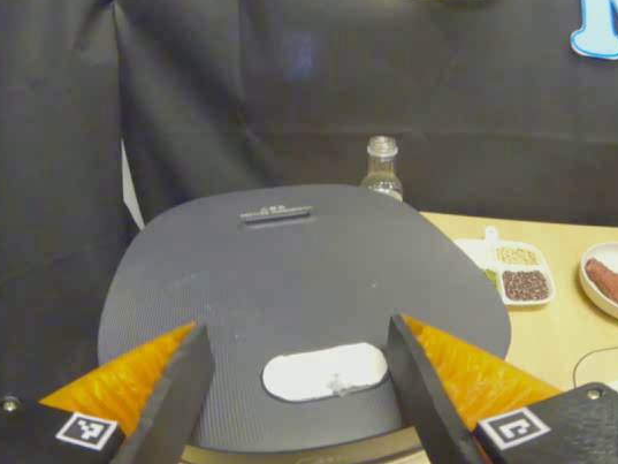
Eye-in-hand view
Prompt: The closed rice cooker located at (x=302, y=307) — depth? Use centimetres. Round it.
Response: 18cm

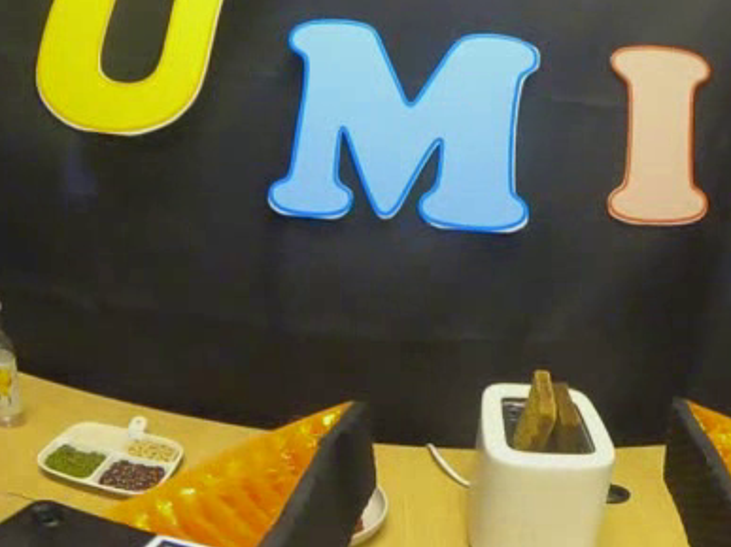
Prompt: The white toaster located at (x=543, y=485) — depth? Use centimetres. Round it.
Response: 49cm

